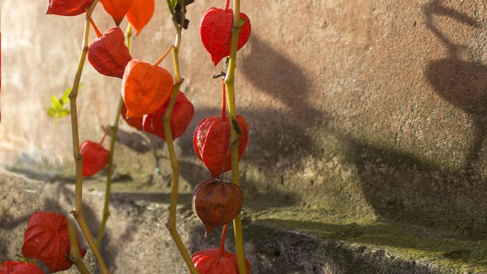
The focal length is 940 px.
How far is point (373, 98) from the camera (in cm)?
80.3
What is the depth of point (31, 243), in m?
0.74
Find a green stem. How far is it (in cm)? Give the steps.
Pixel: (111, 159)
Edges: (99, 245), (130, 26)
Apparent size = √((130 - 99)² + (245 - 26)²) = 221 px
Real size ≈ 21.1 cm
Distance = focal length × real size / apparent size = 940 × 21.1 / 221 = 89.7 cm
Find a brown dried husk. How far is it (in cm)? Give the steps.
Pixel: (216, 202)
Edges: (199, 217), (237, 186)
Apparent size = √((237 - 199)² + (217 - 186)²) = 49 px
Real size ≈ 3.5 cm
Distance = focal length × real size / apparent size = 940 × 3.5 / 49 = 67.1 cm
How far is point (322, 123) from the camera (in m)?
0.84
